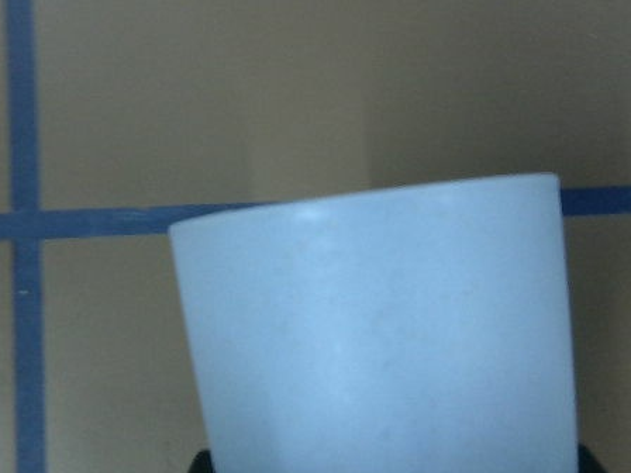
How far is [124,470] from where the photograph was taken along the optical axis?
0.22m

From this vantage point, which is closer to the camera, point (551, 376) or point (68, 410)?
point (551, 376)

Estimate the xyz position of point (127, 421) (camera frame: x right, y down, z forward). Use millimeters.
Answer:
(-64, 63, 226)

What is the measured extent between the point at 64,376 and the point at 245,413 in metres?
0.14

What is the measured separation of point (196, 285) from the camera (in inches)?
4.50

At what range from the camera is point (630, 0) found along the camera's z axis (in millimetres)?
240

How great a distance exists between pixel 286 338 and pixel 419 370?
0.02 meters

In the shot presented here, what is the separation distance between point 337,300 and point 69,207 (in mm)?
159

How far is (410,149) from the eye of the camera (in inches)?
9.25

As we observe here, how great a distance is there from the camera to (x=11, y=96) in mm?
235

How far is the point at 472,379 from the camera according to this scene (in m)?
0.10

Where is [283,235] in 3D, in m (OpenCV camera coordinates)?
(-0.005, 0.000, 0.102)

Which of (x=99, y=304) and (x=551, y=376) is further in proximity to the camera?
(x=99, y=304)

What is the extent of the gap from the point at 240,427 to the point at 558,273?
0.204 ft

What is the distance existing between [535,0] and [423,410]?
0.624 feet

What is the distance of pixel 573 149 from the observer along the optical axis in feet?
0.77

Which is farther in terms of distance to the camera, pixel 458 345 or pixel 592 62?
pixel 592 62

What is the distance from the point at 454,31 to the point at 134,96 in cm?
11.8

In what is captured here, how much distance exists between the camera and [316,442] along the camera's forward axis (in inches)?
4.17

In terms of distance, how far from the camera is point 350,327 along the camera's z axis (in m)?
0.10

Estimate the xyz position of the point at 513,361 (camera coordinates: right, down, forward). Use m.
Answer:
(0.033, 0.021, 0.108)
